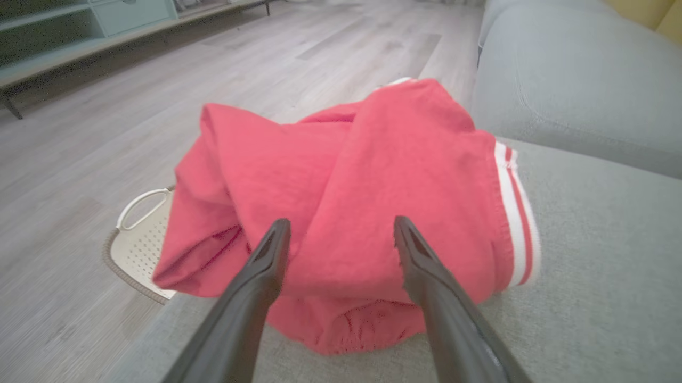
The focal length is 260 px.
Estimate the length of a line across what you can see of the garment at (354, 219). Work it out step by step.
Physical size ≈ 20.6 cm
Opposite edges: (164, 242), (527, 199)
Apparent size = √((527 - 164)² + (242 - 199)²) = 366 px
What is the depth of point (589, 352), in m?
0.136
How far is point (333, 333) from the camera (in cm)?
12.4
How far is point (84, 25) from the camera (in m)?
1.247
